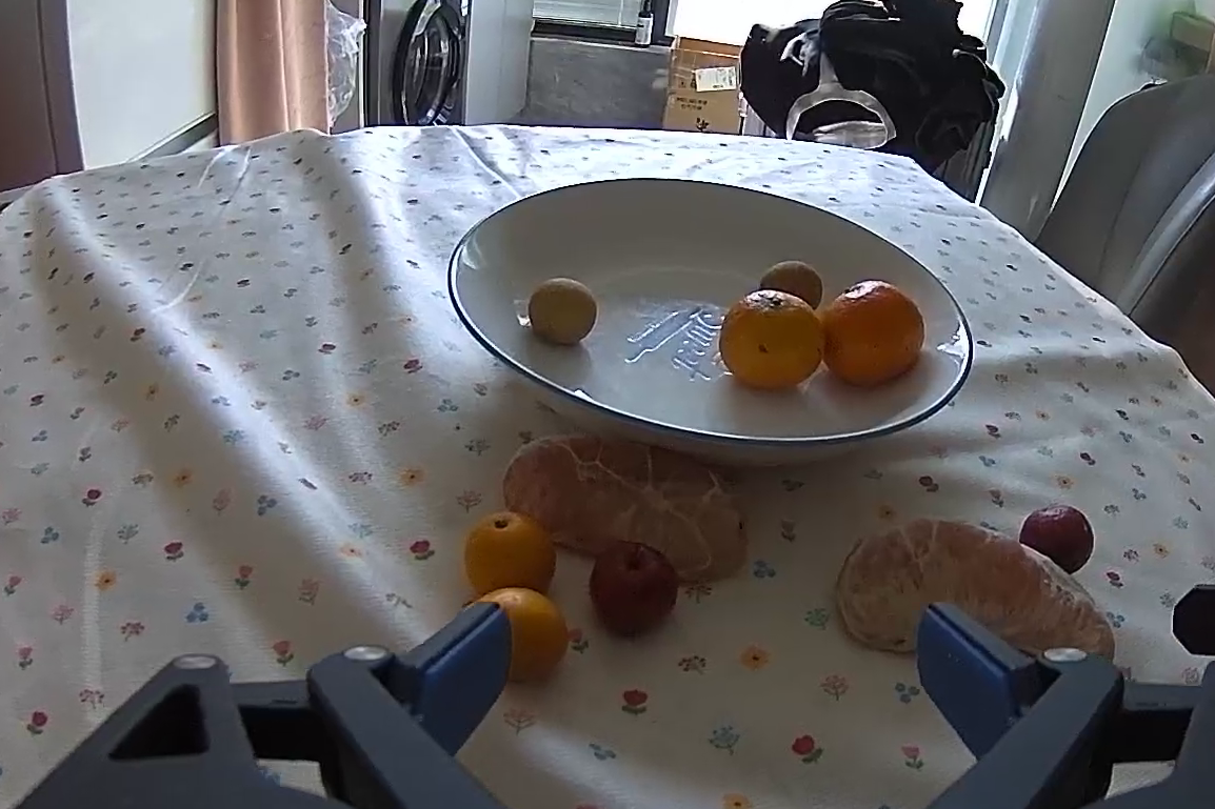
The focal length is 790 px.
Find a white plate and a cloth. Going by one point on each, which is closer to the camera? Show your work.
White plate: at (664, 250), depth ≈ 37.0 cm
Cloth: at (197, 403), depth ≈ 23.7 cm
Depths: 23.7 < 37.0
Answer: cloth
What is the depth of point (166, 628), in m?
0.179
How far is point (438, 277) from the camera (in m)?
0.350
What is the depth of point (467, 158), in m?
0.483
